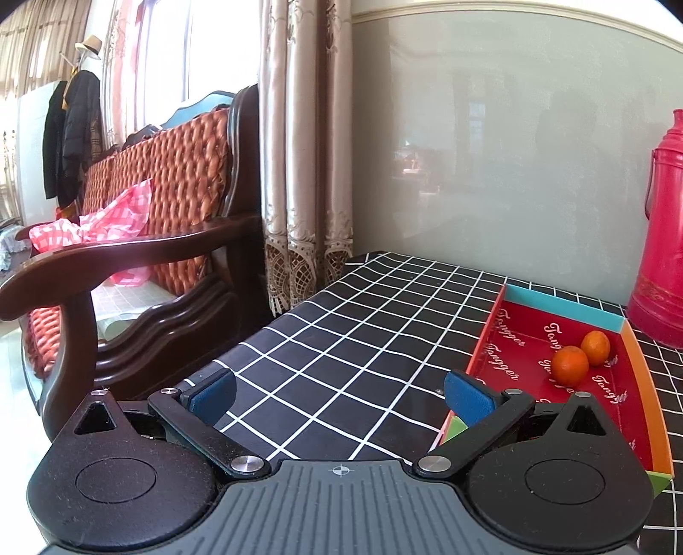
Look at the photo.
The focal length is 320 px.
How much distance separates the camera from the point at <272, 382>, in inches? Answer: Roughly 10.7 in
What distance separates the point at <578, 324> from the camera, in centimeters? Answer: Roughly 29.0 cm
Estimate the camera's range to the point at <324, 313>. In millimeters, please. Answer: Roughly 391 mm
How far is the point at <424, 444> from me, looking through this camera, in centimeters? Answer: Roughly 20.7 cm
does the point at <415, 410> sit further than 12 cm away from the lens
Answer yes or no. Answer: Yes
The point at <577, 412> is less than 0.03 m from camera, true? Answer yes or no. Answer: No
